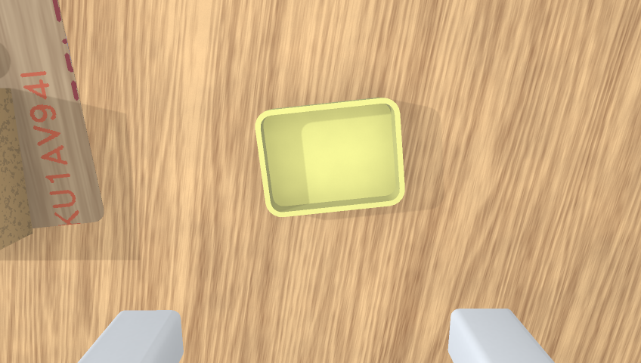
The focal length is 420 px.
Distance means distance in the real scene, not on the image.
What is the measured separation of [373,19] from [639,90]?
235 mm

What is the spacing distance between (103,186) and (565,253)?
422 millimetres

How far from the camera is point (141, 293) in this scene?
39.7cm

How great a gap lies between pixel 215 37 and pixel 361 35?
4.74 inches

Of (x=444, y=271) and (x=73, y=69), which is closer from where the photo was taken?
(x=73, y=69)

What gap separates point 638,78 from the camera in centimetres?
35.9

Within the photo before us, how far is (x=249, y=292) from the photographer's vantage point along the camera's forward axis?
39.7cm

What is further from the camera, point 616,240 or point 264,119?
point 616,240

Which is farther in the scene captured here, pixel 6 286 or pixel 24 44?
pixel 6 286

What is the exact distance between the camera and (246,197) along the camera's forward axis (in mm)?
378

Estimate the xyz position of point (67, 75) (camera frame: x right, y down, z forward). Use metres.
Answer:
(-0.210, -0.088, 0.353)

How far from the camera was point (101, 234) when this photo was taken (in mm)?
384

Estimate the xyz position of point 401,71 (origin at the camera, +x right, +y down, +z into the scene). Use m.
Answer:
(0.067, -0.092, 0.356)

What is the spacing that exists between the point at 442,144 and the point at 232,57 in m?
0.19

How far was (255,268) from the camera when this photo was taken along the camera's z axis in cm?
39.2

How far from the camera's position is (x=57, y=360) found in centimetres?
41.1

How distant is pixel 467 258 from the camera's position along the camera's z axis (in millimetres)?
392
